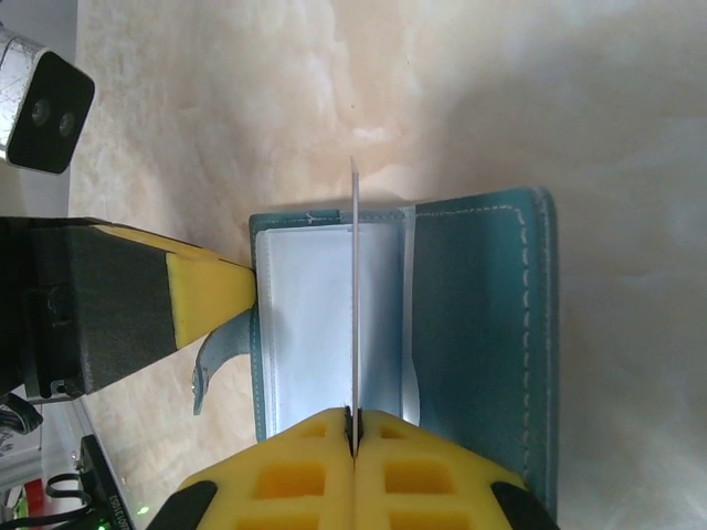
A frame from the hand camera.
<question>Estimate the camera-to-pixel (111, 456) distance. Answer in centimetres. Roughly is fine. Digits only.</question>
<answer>39</answer>
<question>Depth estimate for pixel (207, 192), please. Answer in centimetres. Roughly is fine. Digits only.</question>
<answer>22</answer>
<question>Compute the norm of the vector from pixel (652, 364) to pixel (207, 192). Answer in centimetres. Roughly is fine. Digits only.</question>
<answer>20</answer>
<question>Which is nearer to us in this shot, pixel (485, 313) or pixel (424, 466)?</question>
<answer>pixel (424, 466)</answer>
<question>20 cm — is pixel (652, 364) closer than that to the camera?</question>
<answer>Yes.</answer>
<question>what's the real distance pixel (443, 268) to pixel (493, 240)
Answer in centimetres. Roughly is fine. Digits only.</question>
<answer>2</answer>
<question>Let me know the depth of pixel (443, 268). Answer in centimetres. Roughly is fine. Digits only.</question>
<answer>11</answer>
